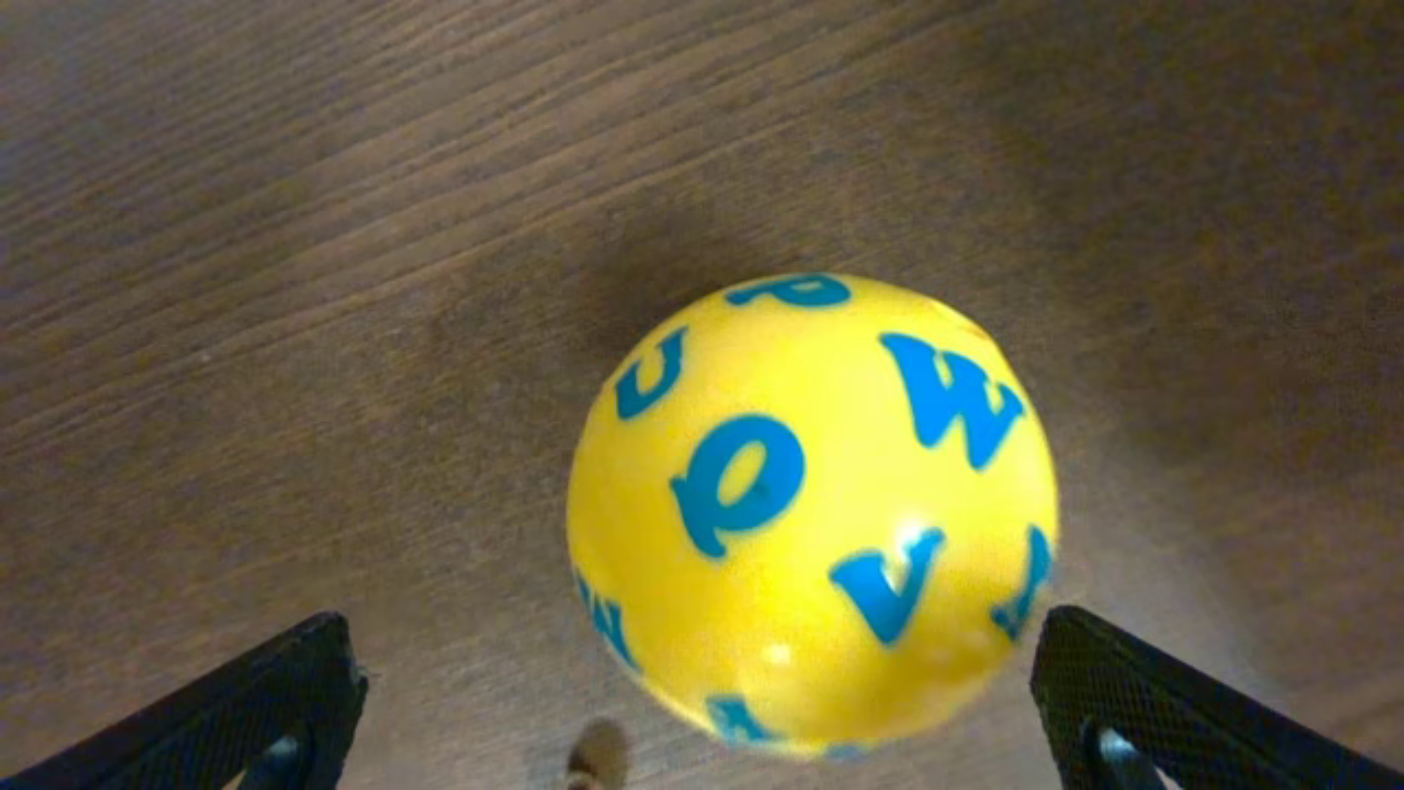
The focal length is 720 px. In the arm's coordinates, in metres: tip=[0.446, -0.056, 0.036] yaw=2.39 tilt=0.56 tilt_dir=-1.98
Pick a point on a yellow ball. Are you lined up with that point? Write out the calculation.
Yellow ball: at (812, 529)
Spot straight below the gripper: (698, 648)
Offset right in the picture: about 0.017 m
Offset up in the picture: about 0.019 m
Picture right, in the arm's axes = (cos(yaw), sin(yaw)) = (cos(2.39), sin(2.39)) = (-0.731, 0.683)
Picture up, in the arm's axes = (-sin(yaw), cos(yaw)) = (-0.683, -0.731)
Move = offset right * picture right + offset up * picture up = 0.017 * (-0.731, 0.683) + 0.019 * (-0.683, -0.731) = (-0.025, -0.002) m
Target = tip + move = (0.446, -0.056) + (-0.025, -0.002) = (0.421, -0.058) m
Length of the move = sqrt((-0.025)^2 + (-0.002)^2) = 0.025 m
Lined up (within 0.02 m)? 0.025 >= 0.02, so no
